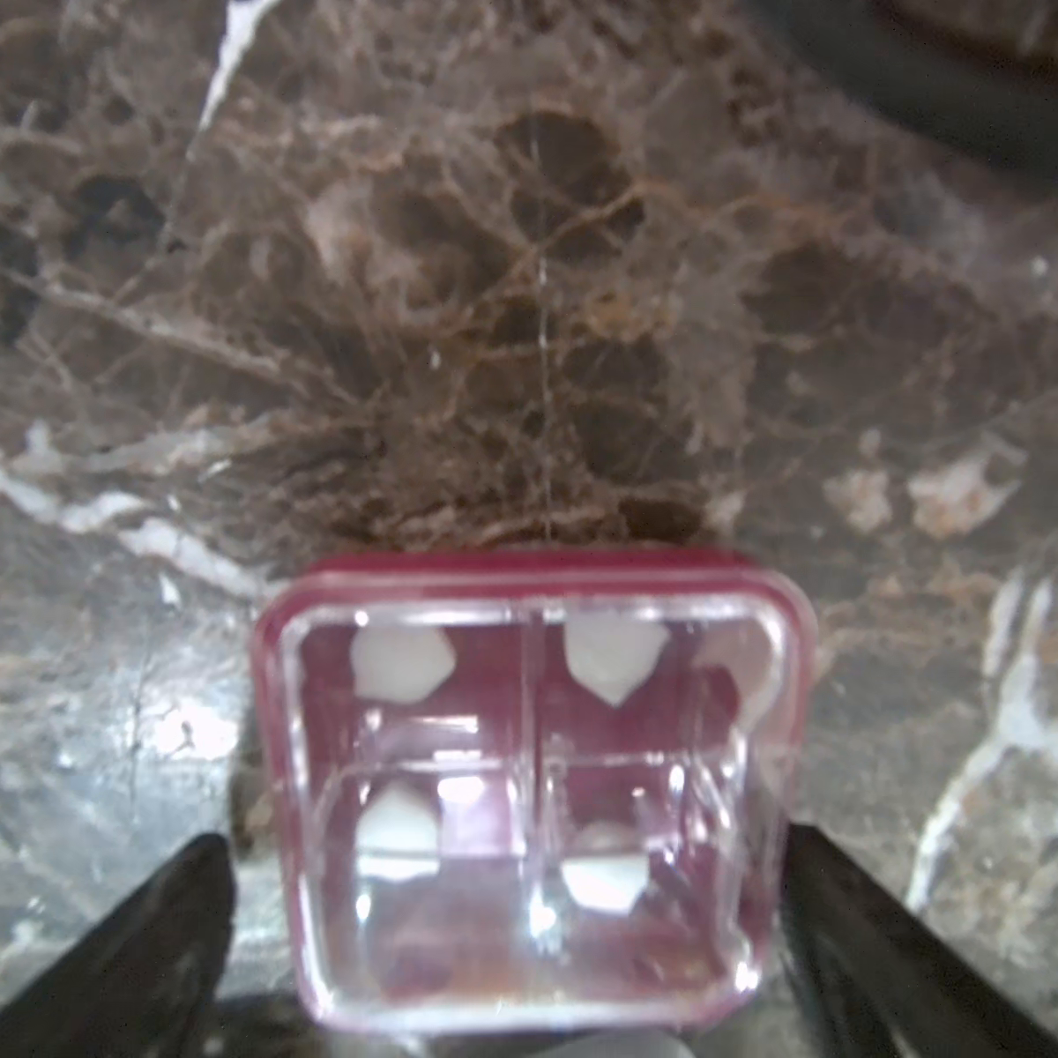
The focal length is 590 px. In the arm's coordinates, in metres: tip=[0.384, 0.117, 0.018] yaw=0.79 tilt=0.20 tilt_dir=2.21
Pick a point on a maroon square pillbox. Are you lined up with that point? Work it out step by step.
Maroon square pillbox: at (531, 797)
Going straight down, the gripper lands at: (509, 862)
Error right in the picture ≈ 0.004 m
Error up in the picture ≈ 0.012 m
Picture right, in the arm's axes = (cos(yaw), sin(yaw)) = (cos(0.79), sin(0.79)) = (0.704, 0.710)
Picture up, in the arm's axes = (-sin(yaw), cos(yaw)) = (-0.710, 0.704)
Move = error right · picture right + error up · picture up = 0.004 · (0.704, 0.710) + 0.012 · (-0.710, 0.704) = (-0.006, 0.011) m
Target = tip + move = (0.384, 0.117) + (-0.006, 0.011) = (0.378, 0.128) m
Distance to move = √((-0.006)² + 0.011²) = 0.013 m
Lined up (within 0.02 m)? 0.013 < 0.02, so yes
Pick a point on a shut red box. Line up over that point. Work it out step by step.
Shut red box: at (531, 733)
Going straight down, the gripper lands at: (509, 862)
Error right in the picture ≈ 0.004 m
Error up in the picture ≈ 0.023 m
Picture right, in the arm's axes = (cos(yaw), sin(yaw)) = (cos(0.79), sin(0.79)) = (0.704, 0.710)
Picture up, in the arm's axes = (-sin(yaw), cos(yaw)) = (-0.710, 0.704)
Move = error right · picture right + error up · picture up = 0.004 · (0.704, 0.710) + 0.023 · (-0.710, 0.704) = (-0.014, 0.019) m
Target = tip + move = (0.384, 0.117) + (-0.014, 0.019) = (0.370, 0.136) m
Distance to move = √((-0.014)² + 0.019²) = 0.024 m
Already lined up (within 0.02 m)? 0.024 ≥ 0.02, so no
